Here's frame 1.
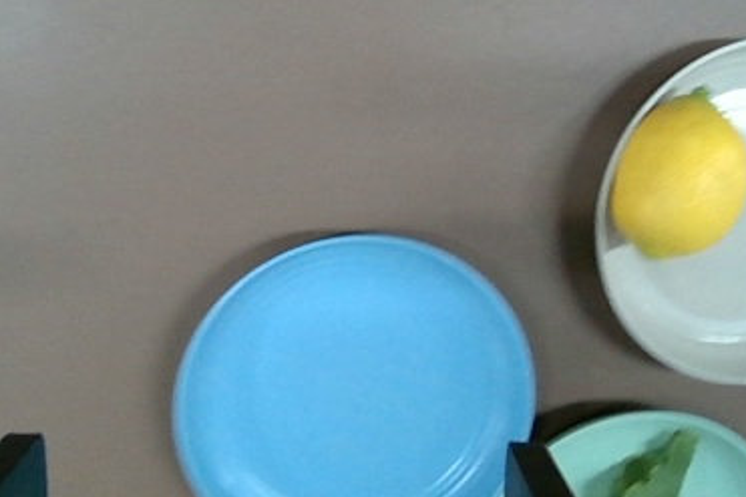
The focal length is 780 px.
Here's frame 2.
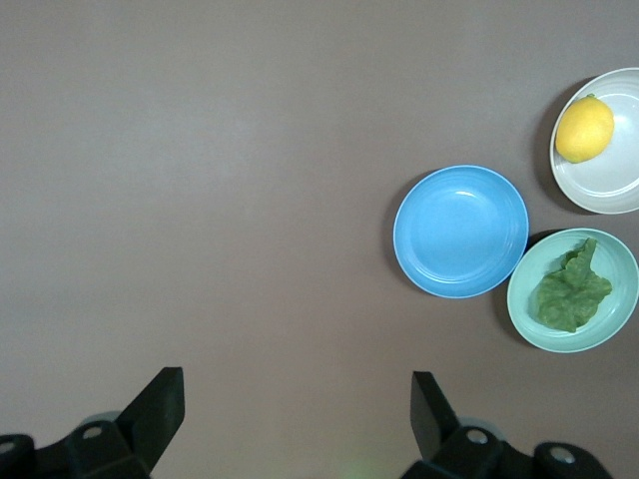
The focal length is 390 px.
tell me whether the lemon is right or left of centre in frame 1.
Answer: Right.
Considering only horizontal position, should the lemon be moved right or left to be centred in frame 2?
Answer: Left.
